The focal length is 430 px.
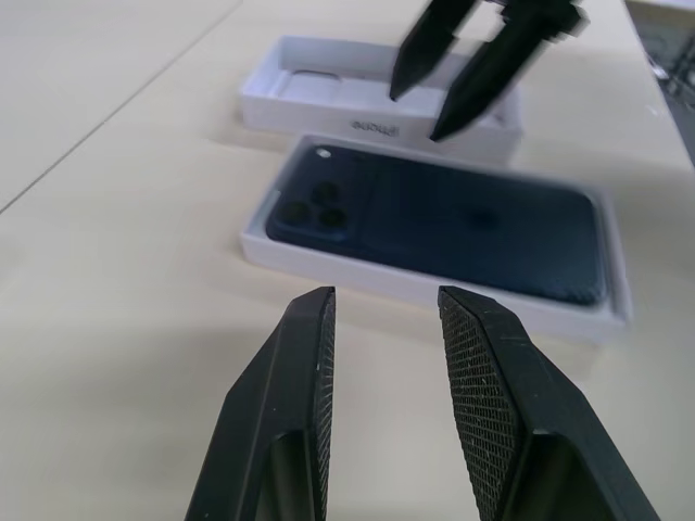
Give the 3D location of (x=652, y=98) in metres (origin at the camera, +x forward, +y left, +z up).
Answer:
(0.328, -0.237, 0.128)

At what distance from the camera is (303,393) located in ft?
0.20

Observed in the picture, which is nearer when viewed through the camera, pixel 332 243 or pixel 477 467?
pixel 477 467

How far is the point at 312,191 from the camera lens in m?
0.20

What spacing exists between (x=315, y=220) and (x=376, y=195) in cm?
3.3

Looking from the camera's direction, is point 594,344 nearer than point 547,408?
No

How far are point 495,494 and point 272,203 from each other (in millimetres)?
163

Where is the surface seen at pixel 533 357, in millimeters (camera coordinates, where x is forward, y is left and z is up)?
(67, -29, -15)

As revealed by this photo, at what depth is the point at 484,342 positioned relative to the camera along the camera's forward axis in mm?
70

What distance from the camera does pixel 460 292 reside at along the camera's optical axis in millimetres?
92

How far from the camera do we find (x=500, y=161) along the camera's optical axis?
0.838 ft

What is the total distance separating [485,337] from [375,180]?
0.15m

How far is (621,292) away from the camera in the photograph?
17.6 centimetres

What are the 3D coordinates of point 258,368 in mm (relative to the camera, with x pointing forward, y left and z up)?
(69, 14, -17)

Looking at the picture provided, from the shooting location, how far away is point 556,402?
2.38 inches

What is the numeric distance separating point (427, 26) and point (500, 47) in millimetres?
47

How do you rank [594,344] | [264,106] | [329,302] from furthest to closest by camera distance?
[264,106]
[594,344]
[329,302]

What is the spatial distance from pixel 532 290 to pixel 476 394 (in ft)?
0.36

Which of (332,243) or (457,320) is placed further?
(332,243)

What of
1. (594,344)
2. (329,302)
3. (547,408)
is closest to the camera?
(547,408)

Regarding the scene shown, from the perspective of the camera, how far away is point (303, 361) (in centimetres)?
6.7

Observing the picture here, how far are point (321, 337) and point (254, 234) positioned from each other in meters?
0.13

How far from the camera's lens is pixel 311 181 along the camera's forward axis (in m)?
0.21
